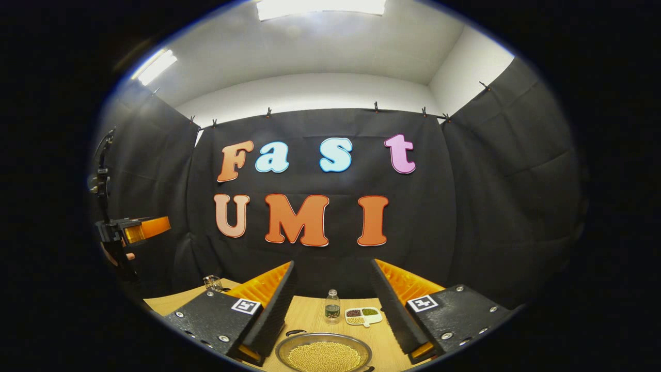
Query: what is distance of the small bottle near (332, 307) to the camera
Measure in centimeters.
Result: Approx. 46.0 cm.
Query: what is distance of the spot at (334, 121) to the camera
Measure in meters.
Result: Approx. 1.043 m.
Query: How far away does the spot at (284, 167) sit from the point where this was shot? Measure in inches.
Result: Approx. 36.2 in.
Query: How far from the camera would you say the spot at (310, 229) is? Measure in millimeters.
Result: Approx. 840 mm.
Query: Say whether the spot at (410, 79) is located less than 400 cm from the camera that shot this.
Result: Yes.
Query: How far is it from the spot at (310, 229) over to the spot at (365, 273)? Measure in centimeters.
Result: Approx. 41.3 cm.
